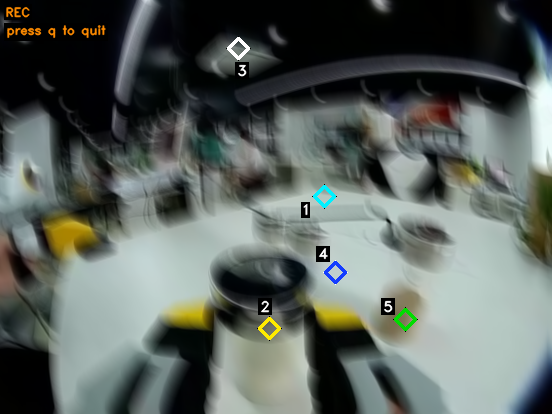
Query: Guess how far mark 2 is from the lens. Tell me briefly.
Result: Around 0.085 meters.
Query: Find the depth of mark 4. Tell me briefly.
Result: The camera is 0.304 meters from mark 4.
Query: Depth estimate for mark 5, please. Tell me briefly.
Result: Mark 5 sits about 0.152 meters away.
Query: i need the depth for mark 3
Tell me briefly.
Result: 2.187 meters or so.
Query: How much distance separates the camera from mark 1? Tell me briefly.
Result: It's 0.842 meters away.
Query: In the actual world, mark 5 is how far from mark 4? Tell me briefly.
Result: I get 0.157 meters.
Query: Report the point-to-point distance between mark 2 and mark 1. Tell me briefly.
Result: Somewhere around 0.791 meters.
